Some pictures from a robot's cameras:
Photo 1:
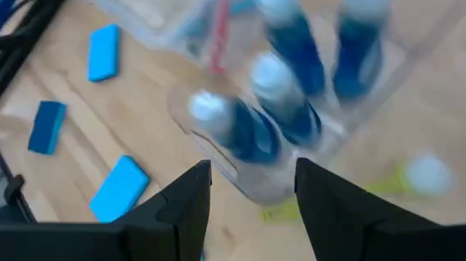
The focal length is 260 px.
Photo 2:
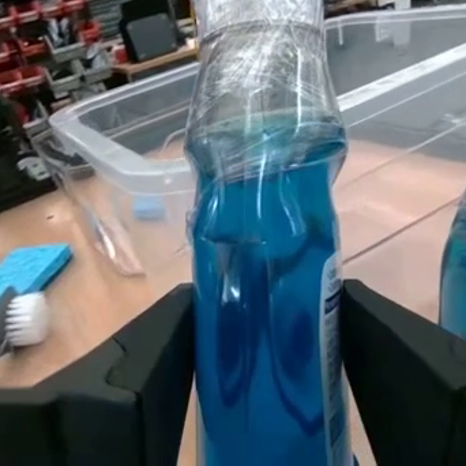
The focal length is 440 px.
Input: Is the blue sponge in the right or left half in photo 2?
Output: left
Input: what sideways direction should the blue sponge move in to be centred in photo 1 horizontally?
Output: right
